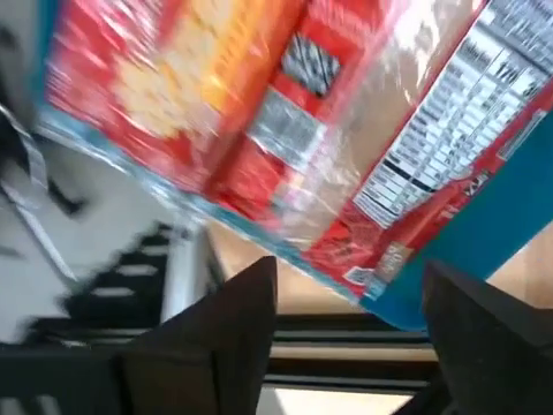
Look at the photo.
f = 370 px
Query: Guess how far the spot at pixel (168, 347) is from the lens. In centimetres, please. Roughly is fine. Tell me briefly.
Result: I'd say 6 cm.
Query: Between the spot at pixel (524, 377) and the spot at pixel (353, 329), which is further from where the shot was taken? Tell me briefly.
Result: The spot at pixel (353, 329) lies farther out.
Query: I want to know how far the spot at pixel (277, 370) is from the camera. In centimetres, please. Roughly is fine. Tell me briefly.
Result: I'd estimate 32 cm.
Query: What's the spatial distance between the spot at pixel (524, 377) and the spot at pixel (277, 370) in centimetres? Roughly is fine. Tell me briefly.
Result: Roughly 29 cm in a straight line.
